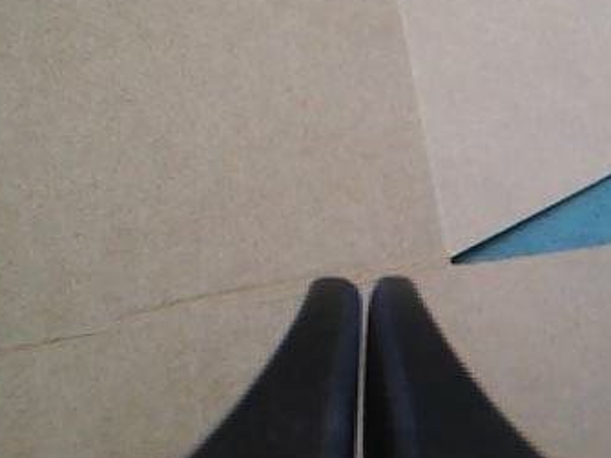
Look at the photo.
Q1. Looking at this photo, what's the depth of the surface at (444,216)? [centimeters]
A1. Roughly 25.5 centimetres from the viewpoint.

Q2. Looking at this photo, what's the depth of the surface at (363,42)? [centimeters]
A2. Roughly 26.9 centimetres from the viewpoint.

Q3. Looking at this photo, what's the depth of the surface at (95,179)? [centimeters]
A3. Roughly 27.3 centimetres from the viewpoint.

